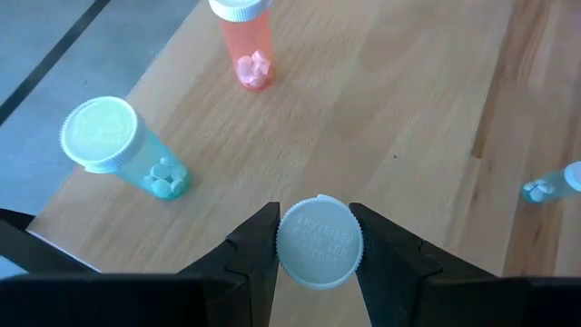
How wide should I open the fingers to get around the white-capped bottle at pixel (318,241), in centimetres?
Looks like 2.6 cm.
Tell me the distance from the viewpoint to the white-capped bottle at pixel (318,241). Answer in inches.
It's 3.3 in away.
